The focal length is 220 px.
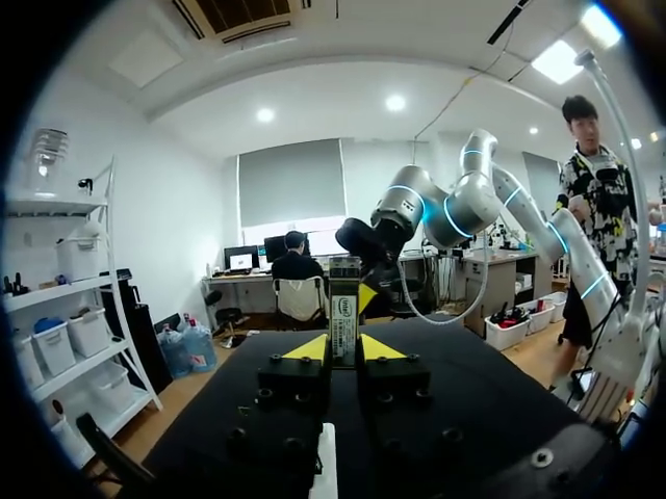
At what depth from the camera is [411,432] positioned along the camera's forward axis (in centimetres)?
4.8

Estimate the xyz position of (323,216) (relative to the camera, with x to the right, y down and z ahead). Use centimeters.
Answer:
(-28.0, -52.7, 303.3)

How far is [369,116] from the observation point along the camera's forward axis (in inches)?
90.97

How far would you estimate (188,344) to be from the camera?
143.3cm

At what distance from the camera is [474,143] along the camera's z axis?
19.05 inches

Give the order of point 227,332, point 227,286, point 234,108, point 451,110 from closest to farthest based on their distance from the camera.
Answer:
point 234,108 < point 451,110 < point 227,332 < point 227,286

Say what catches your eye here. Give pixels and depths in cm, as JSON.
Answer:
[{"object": "module", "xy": [344, 312], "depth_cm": 11.0}]

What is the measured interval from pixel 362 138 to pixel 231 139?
189.9cm

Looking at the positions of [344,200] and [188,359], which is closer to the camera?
[188,359]

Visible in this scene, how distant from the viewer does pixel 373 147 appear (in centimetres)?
297.8

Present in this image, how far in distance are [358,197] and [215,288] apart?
2.435 metres

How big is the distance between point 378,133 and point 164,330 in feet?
11.458

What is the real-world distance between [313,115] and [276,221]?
157.6 centimetres

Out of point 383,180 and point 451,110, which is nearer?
point 451,110

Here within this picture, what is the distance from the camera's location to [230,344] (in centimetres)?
202.5

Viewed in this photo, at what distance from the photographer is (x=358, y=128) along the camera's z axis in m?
2.617

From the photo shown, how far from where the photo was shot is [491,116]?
1940 millimetres

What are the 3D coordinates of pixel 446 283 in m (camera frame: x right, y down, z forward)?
(1.357, 0.380, 2.621)
